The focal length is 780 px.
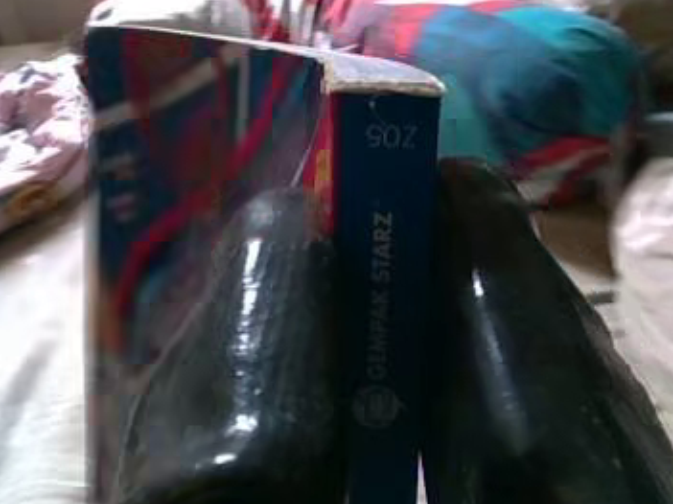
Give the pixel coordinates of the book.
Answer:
(238, 190)

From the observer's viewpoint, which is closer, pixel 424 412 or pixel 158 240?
pixel 424 412

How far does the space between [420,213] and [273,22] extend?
99.3 centimetres

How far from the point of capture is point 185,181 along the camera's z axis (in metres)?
0.162

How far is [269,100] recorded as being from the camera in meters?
0.139

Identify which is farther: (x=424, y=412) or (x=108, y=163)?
(x=108, y=163)

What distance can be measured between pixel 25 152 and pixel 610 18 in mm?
804

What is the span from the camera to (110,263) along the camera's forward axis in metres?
0.178

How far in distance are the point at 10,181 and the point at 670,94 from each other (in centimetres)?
82.4

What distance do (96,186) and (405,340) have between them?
117mm

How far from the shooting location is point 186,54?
156 mm

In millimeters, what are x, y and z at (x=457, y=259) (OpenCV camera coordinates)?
(12, 1, 75)

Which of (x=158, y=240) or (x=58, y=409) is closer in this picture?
(x=158, y=240)

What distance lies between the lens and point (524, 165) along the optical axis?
2.567 feet

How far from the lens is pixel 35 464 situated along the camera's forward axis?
0.628 meters

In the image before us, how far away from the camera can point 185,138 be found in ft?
0.525

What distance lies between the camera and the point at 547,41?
758mm

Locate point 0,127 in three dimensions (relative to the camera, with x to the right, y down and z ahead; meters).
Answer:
(-0.508, -0.188, 1.132)
